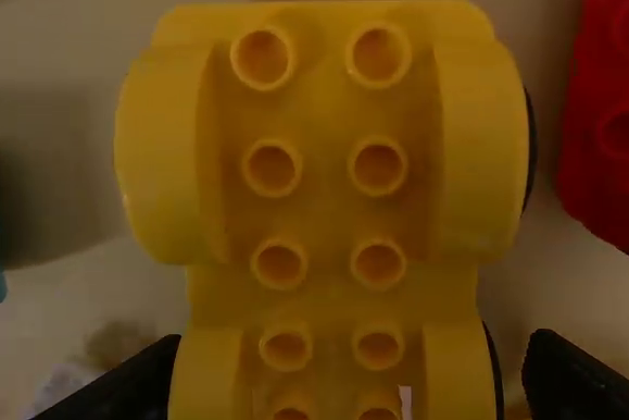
<question>I need to know whether the red block is less than 10 cm from the hand's fingertips. Reply YES or NO.</question>
<answer>YES</answer>
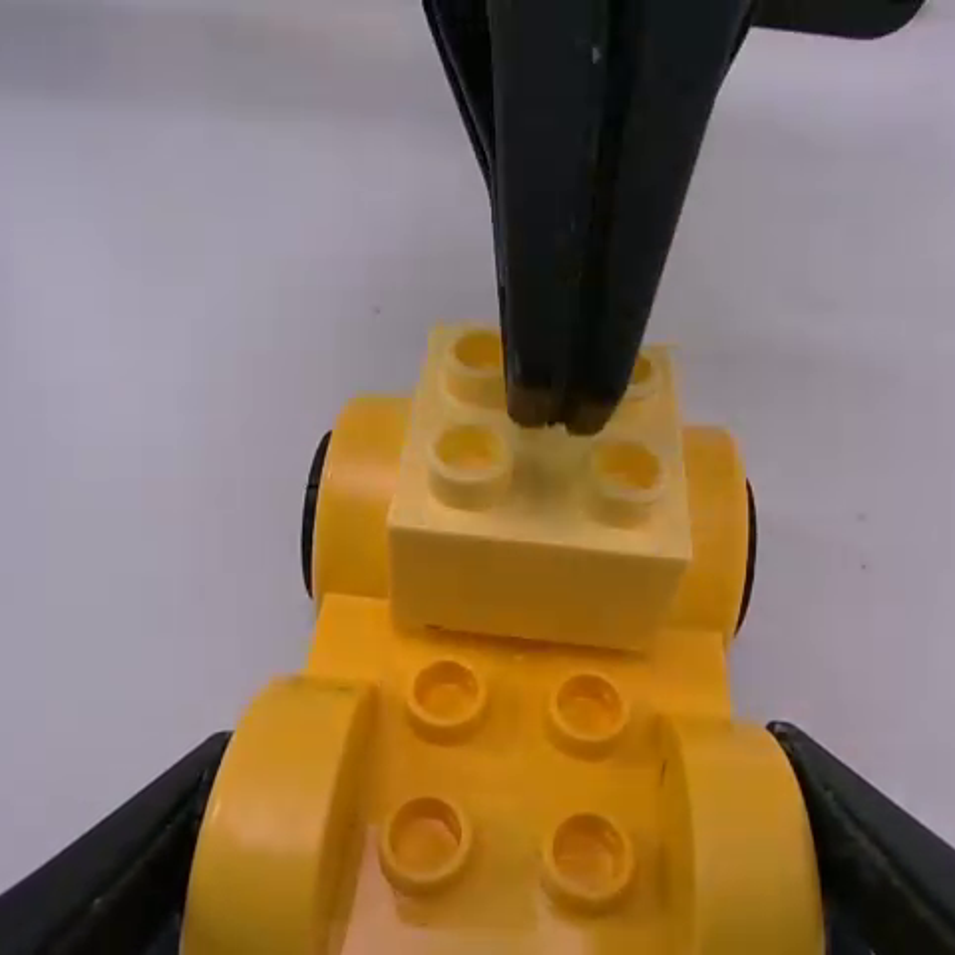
<question>I need to know whether the block @ (534, 536) is less than 2 cm from the hand's fingertips. Reply YES or NO.</question>
<answer>NO</answer>
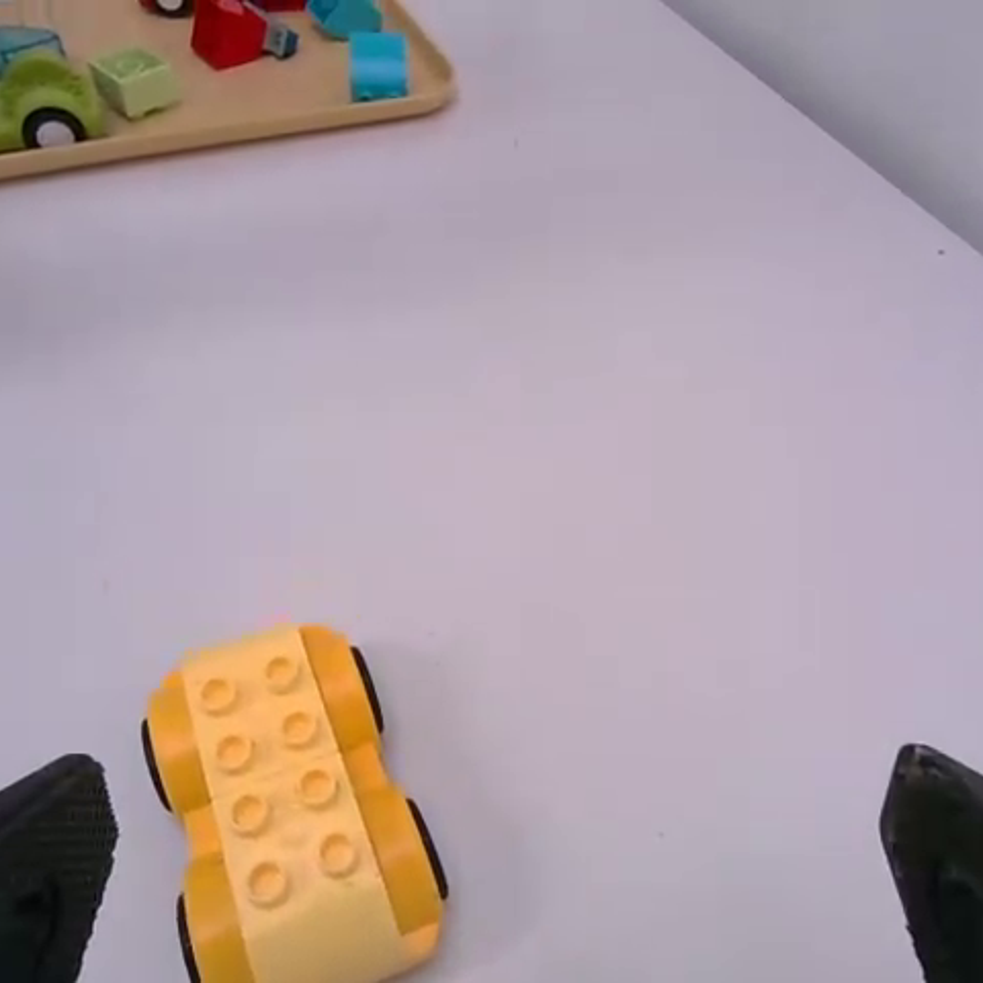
<question>I need to know whether the pale yellow block @ (312, 902) is less than 8.1 cm from the hand's fingertips. Reply YES or NO.</question>
<answer>NO</answer>
